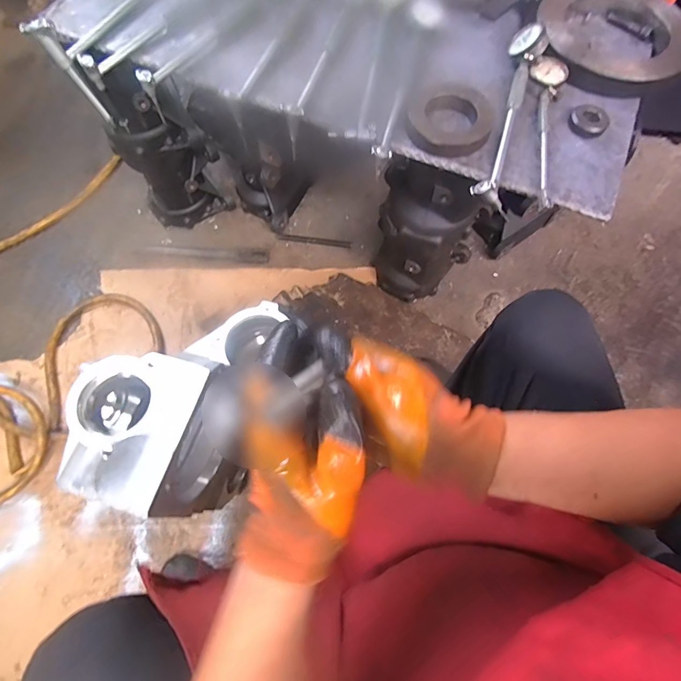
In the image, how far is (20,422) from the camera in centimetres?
87.5

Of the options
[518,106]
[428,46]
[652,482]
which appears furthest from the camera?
[428,46]

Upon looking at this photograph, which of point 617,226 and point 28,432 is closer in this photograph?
point 28,432

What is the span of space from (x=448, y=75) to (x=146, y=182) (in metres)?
0.75

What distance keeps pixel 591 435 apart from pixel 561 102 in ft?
1.78

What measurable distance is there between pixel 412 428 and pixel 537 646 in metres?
0.15

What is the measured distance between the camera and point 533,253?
104.5 centimetres

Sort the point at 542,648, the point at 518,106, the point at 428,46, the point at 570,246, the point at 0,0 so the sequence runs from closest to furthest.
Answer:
1. the point at 542,648
2. the point at 518,106
3. the point at 428,46
4. the point at 570,246
5. the point at 0,0

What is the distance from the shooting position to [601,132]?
0.58m

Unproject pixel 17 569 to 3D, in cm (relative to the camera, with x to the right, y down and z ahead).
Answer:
(-60.9, 43.2, 78.8)

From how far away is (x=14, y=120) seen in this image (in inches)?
46.87

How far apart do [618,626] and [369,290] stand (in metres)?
0.83

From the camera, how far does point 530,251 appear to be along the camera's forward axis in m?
1.04

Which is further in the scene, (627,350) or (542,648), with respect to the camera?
(627,350)

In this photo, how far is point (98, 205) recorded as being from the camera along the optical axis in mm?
1021

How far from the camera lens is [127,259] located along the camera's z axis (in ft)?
3.38

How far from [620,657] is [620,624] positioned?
2.4 cm

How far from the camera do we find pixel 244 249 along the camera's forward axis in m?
1.05

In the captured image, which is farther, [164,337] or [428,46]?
[164,337]

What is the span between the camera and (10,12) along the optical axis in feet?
4.63

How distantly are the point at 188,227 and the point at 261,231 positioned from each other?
19.5 cm

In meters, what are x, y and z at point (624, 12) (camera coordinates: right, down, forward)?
(0.464, -0.534, 0.680)

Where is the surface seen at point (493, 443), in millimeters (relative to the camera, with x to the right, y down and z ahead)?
(102, 69, 278)
